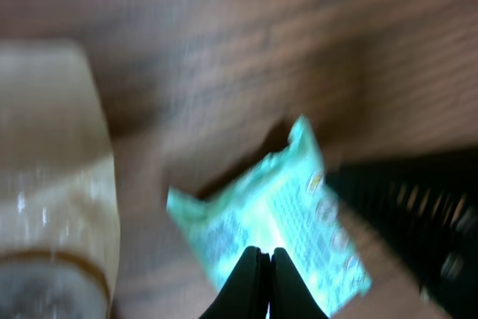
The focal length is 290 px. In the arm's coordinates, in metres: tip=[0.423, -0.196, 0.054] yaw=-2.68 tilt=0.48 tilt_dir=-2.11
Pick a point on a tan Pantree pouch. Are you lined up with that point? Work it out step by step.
Tan Pantree pouch: pixel (49, 220)
Going straight down, the gripper lands at: (224, 213)
Gap right in the image ~ -0.069 m
Gap up in the image ~ 0.007 m, after correcting for the viewing angle (in raw pixels, the point is below the landing spot)
Image right, in the arm's axes = (cos(yaw), sin(yaw)) = (cos(-2.68), sin(-2.68)) = (-0.895, -0.445)
Image up, in the arm's axes = (-sin(yaw), cos(yaw)) = (0.445, -0.895)
Move = gap right * image right + gap up * image up = -0.069 * (-0.895, -0.445) + 0.007 * (0.445, -0.895) = (0.065, 0.024) m
Target = tip + move = (0.423, -0.196) + (0.065, 0.024) = (0.488, -0.172) m
Length of the move = sqrt(0.065**2 + 0.024**2) = 0.069 m
Lined up (within 0.02 m)? 0.069 >= 0.02, so no
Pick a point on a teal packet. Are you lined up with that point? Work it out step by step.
Teal packet: pixel (273, 211)
Going straight down, the gripper lands at: (224, 213)
Gap right in the image ~ 0.025 m
Gap up in the image ~ -0.003 m
Image right, in the arm's axes = (cos(yaw), sin(yaw)) = (cos(-2.68), sin(-2.68)) = (-0.895, -0.445)
Image up, in the arm's axes = (-sin(yaw), cos(yaw)) = (0.445, -0.895)
Move = gap right * image right + gap up * image up = 0.025 * (-0.895, -0.445) + (-0.003) * (0.445, -0.895) = (-0.024, -0.008) m
Target = tip + move = (0.423, -0.196) + (-0.024, -0.008) = (0.399, -0.204) m
Length of the move = sqrt((-0.024)**2 + (-0.008)**2) = 0.025 m
Lined up (within 0.02 m)? 0.025 >= 0.02, so no
